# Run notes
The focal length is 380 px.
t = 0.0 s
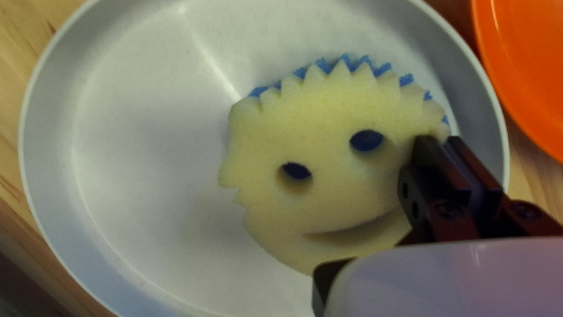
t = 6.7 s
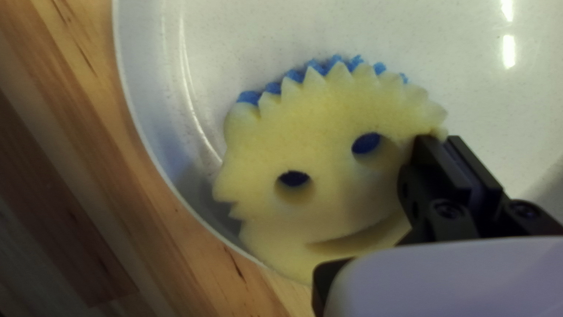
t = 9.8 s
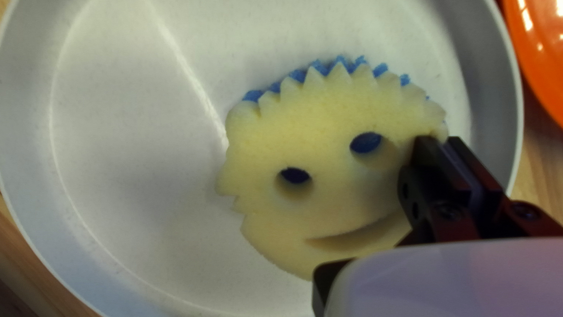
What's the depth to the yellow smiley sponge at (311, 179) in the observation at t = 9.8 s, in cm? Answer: 17.2 centimetres
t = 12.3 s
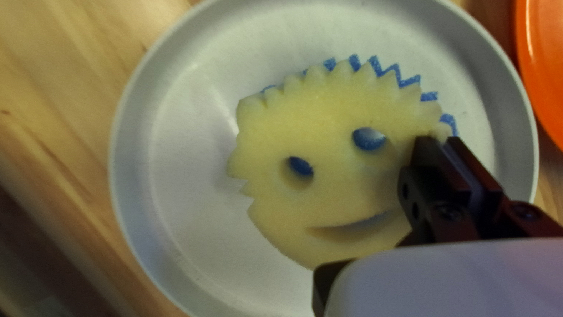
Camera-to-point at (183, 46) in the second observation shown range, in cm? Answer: 17.3 centimetres
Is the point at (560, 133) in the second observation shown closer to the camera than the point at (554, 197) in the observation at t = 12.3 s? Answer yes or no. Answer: Yes
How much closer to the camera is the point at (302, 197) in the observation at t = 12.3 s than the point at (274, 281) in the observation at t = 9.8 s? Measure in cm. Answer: 6.6 centimetres
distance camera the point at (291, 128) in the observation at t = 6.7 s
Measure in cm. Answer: 15.2 centimetres
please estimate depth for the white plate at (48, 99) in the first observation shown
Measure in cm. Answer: 19.0 centimetres
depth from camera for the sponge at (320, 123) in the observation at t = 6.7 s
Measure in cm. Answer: 15.1 centimetres
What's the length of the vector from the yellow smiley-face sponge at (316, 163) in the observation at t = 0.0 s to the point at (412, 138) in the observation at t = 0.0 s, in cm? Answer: 3.9 centimetres
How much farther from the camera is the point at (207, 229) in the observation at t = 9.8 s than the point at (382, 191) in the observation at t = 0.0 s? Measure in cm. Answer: 6.0 centimetres
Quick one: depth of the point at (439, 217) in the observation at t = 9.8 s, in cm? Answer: 10.9 centimetres
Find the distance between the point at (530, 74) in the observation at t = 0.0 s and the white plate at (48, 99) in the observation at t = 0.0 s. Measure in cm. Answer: 23.4 centimetres
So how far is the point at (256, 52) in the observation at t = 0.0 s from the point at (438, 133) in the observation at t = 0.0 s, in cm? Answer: 9.3 centimetres
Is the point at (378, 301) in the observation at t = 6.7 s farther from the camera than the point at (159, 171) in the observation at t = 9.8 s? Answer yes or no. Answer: No
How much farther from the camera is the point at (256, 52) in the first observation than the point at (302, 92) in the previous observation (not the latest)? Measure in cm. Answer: 4.0 centimetres
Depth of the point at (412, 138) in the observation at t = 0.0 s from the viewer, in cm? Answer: 15.0 centimetres
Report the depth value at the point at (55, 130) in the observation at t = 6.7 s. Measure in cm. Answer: 19.0 centimetres
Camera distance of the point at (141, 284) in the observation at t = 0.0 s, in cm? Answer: 25.6 centimetres
